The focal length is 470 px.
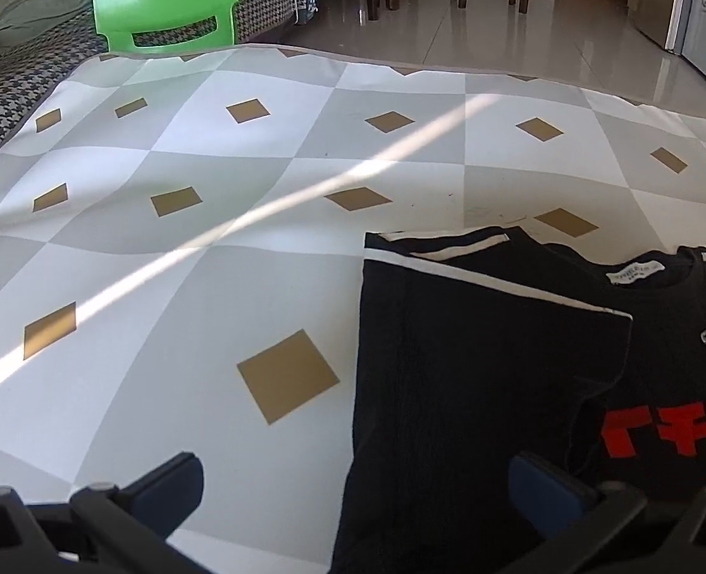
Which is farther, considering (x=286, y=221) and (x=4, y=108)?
(x=4, y=108)

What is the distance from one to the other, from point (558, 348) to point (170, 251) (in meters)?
0.275

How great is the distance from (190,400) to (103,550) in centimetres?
17.1

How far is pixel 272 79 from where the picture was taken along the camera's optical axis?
60.7 centimetres

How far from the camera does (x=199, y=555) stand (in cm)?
17.6

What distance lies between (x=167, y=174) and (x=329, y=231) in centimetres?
24.1

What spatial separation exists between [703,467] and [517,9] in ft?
9.221

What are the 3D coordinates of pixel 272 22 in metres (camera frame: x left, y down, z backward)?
(0.270, -0.917, -1.425)

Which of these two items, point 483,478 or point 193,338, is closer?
point 483,478

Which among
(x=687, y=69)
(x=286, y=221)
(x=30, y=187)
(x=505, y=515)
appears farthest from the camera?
(x=687, y=69)

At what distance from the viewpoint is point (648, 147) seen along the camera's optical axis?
19.06 inches

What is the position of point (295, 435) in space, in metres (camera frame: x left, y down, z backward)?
(0.029, 0.072, -0.222)

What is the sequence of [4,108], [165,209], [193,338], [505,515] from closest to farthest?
1. [505,515]
2. [193,338]
3. [165,209]
4. [4,108]

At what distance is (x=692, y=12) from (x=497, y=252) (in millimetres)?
2628

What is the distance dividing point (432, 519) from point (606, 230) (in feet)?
0.955

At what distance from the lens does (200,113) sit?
0.545 metres

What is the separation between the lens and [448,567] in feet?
0.520

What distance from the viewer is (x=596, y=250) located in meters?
0.319

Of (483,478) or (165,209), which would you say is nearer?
(483,478)

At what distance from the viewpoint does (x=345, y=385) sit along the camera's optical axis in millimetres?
242

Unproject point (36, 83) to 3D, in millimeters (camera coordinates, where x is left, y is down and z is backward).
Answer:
(522, -360, -606)

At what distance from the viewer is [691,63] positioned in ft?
6.018

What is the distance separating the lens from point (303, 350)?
0.260 metres
